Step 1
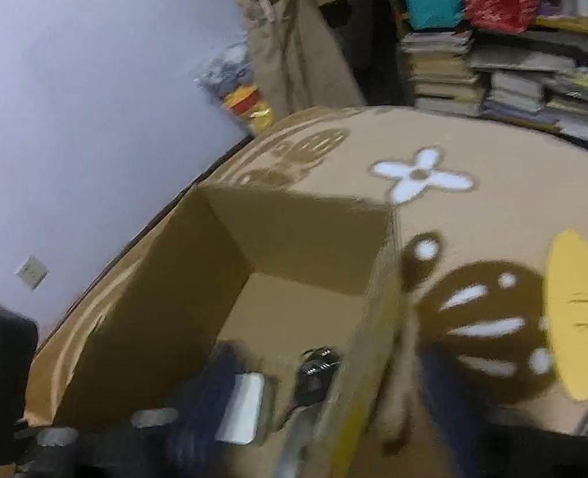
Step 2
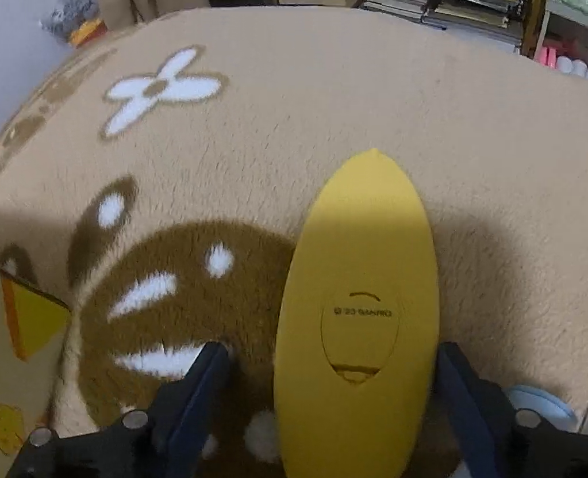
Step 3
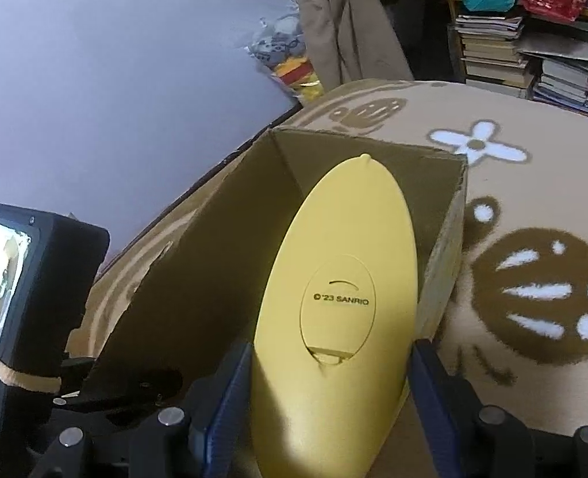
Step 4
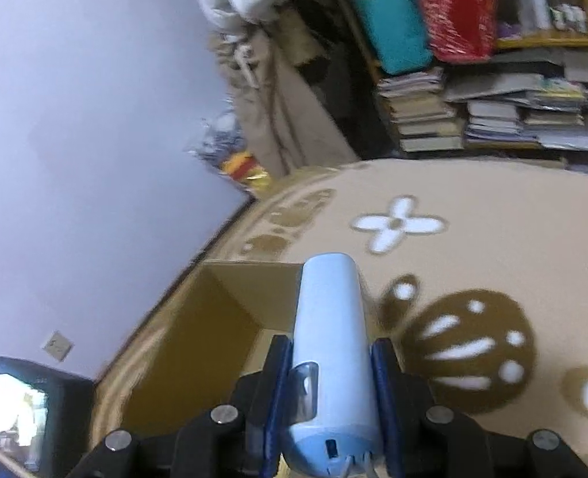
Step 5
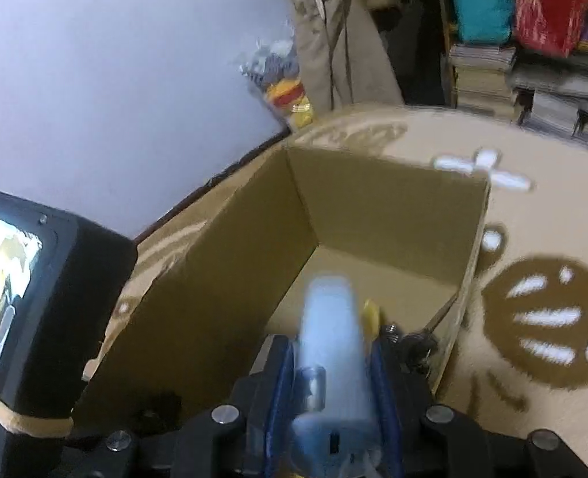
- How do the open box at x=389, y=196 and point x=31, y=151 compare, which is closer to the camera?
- the open box at x=389, y=196
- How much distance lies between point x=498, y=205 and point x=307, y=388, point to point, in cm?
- approximately 28.6 cm
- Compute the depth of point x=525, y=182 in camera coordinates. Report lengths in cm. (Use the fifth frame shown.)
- approximately 30.7 cm
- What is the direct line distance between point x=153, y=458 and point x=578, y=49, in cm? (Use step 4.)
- approximately 111.5 cm
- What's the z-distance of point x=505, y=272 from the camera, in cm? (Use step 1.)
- approximately 24.0 cm
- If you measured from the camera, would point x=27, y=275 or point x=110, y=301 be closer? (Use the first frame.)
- point x=110, y=301
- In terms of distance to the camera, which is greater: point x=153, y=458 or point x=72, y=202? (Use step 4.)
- point x=72, y=202
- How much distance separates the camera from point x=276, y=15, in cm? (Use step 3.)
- approximately 112.4 cm
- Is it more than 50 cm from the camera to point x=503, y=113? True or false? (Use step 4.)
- true
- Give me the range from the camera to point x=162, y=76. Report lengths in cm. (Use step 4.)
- approximately 115.2 cm
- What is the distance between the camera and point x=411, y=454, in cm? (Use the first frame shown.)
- approximately 18.6 cm
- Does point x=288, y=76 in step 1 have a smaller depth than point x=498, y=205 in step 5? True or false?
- false
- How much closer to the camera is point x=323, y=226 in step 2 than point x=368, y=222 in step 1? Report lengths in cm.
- 6.4 cm
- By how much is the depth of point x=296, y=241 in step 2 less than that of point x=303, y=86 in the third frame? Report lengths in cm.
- 100.8 cm
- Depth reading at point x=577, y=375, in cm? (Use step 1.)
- approximately 16.4 cm
